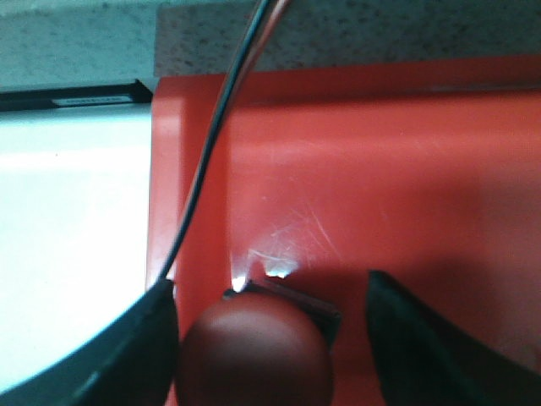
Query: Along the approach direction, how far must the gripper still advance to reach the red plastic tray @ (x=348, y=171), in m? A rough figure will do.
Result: The red plastic tray @ (x=348, y=171): 0.07m.
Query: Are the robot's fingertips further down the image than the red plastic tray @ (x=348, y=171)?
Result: Yes.
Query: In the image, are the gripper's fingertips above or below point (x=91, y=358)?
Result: The gripper's fingertips appear above point (x=91, y=358) in the image.
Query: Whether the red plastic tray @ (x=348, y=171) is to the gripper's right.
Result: Yes.
